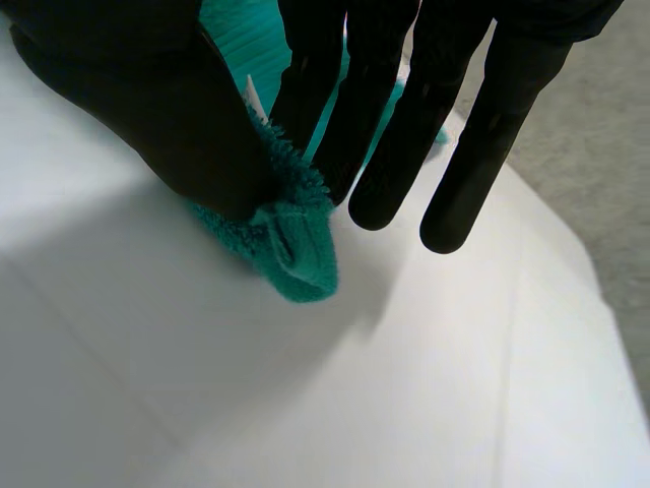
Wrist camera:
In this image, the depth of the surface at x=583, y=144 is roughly forty-nine centimetres.
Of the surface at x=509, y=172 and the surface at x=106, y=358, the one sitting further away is the surface at x=509, y=172.
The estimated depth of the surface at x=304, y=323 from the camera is fourteen centimetres.
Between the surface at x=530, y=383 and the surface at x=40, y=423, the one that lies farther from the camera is the surface at x=530, y=383.
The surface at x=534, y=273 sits thirty-two centimetres from the camera.
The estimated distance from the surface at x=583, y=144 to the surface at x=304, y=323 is fifty-one centimetres.
